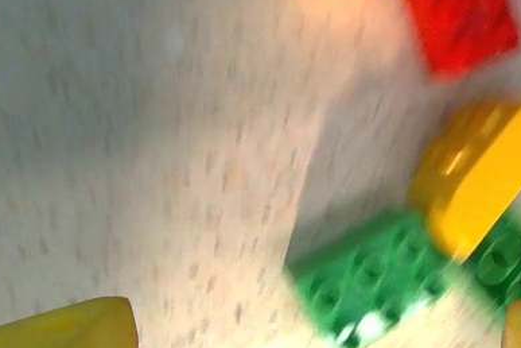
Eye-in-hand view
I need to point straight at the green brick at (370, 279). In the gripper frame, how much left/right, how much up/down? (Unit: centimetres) Right by 1.7 cm / down by 4.8 cm.
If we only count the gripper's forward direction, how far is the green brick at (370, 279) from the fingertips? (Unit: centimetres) About 6.5 cm.
